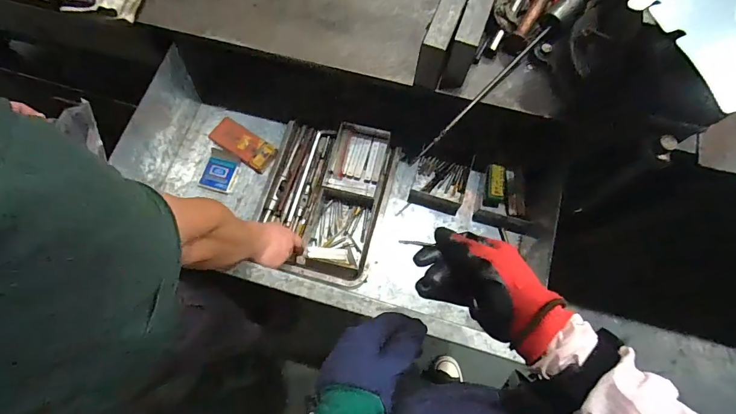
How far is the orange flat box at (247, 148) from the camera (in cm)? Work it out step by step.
Endpoints: (216, 125), (270, 162)
Real size ≈ 14.5 cm
Apparent size = sqrt((270 - 216)^2 + (162 - 125)^2) = 65 px
Focal length ≈ 380 px
Depth = focal length * real size / apparent size = 380 * 14.5 / 65 = 84.8 cm
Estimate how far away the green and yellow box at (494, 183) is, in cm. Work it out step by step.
Endpoints: (498, 164), (493, 207)
Real size ≈ 9.0 cm
Apparent size = sqrt((498 - 493)^2 + (207 - 164)^2) = 43 px
Depth = focal length * real size / apparent size = 380 * 9.0 / 43 = 79.5 cm
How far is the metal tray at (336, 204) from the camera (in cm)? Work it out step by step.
Endpoints: (348, 122), (306, 277)
Real size ≈ 33.3 cm
Apparent size = sqrt((348 - 306)^2 + (277 - 122)^2) = 161 px
Depth = focal length * real size / apparent size = 380 * 33.3 / 161 = 78.6 cm
